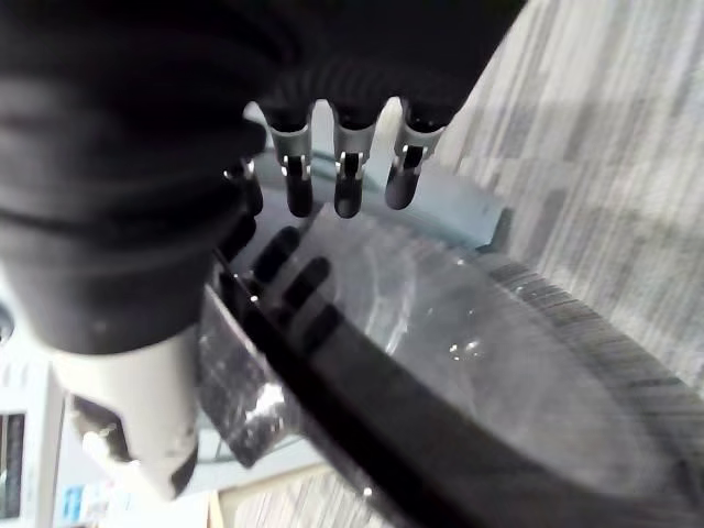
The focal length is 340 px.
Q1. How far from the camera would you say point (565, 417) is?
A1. 18.8 cm.

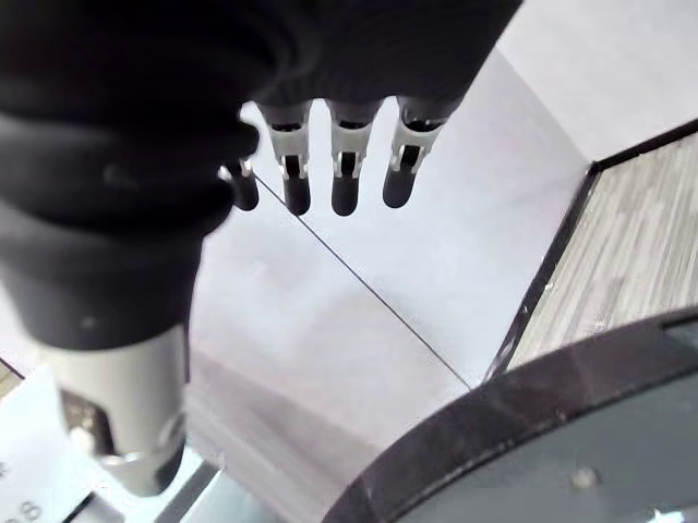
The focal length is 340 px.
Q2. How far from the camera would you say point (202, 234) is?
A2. 6.6 cm.

